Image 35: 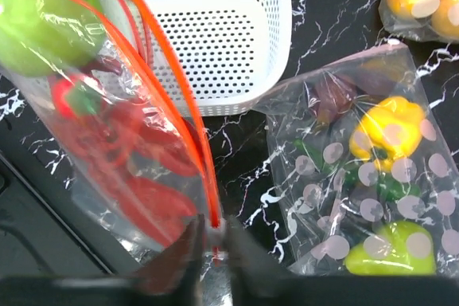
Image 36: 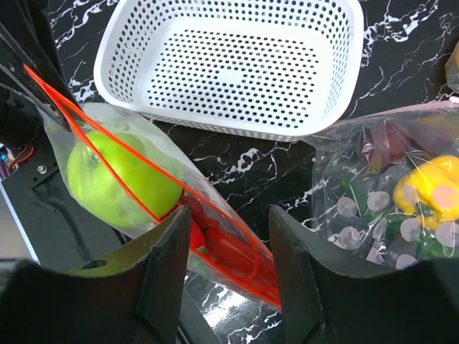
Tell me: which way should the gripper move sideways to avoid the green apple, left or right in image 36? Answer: Right.
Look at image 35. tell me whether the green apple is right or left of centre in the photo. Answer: Right.
